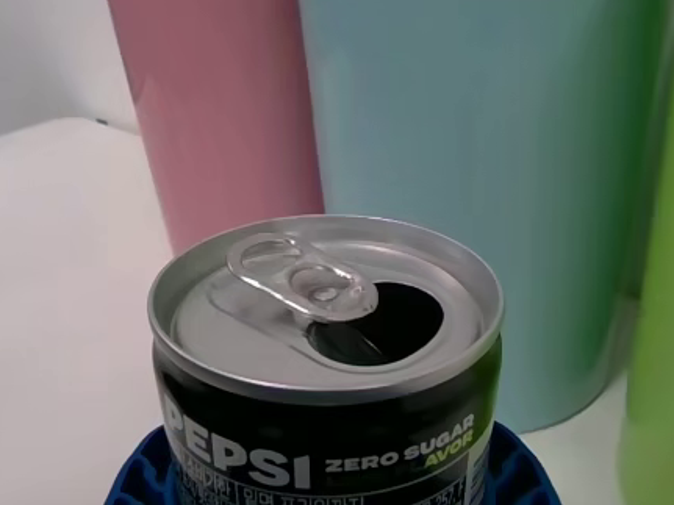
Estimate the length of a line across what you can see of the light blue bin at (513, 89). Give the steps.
Real size ≈ 13.2 cm
Edges: (324, 184), (642, 160)
Apparent size = √((642 - 324)² + (184 - 160)²) = 319 px
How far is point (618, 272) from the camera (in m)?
0.270
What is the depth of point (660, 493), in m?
0.221
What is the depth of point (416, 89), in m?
0.216
